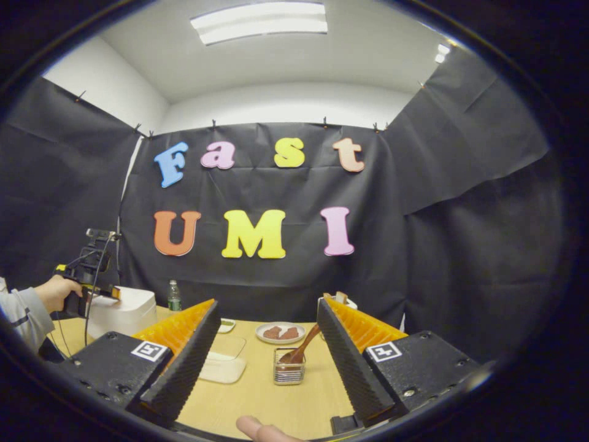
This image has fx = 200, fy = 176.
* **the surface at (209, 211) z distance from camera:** 1097 millimeters
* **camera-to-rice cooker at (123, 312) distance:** 315 millimeters
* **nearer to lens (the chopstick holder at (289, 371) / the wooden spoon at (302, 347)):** the chopstick holder
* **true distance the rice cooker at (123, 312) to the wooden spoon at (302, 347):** 489 millimeters
